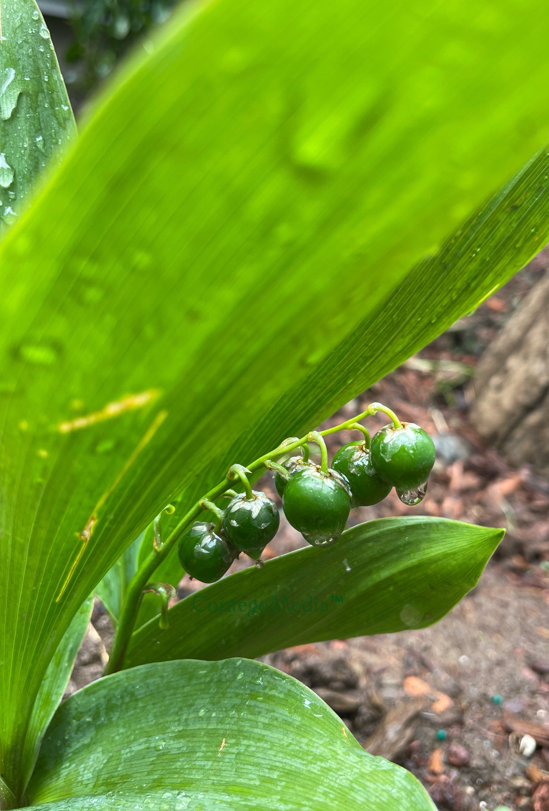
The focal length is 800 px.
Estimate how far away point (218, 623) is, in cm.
12.4
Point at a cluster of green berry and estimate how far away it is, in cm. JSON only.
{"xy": [310, 496], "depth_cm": 9.6}
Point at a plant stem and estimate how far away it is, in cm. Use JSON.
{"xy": [197, 510], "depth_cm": 10.7}
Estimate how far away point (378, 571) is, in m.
0.123
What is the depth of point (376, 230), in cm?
6.7
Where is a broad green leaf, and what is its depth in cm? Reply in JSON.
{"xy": [328, 594], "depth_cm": 12.4}
